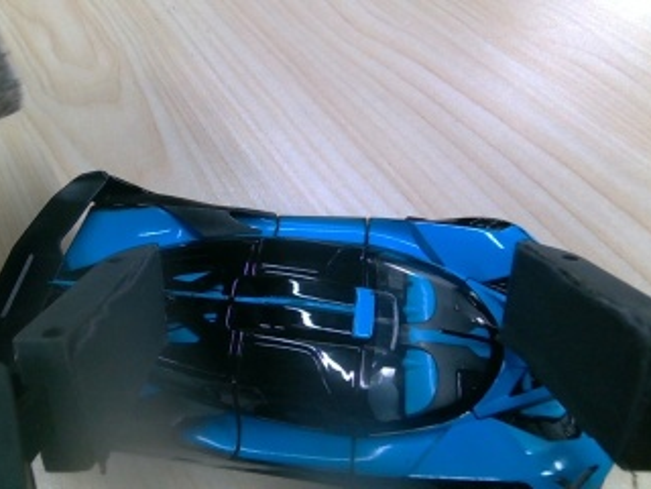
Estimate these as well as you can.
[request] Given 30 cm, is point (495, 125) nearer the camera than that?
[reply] yes
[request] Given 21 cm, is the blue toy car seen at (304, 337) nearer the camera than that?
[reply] yes
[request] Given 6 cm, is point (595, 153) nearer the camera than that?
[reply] no
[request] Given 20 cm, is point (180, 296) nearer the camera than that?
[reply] yes
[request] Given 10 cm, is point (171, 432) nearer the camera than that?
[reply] yes
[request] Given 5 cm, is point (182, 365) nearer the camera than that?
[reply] no
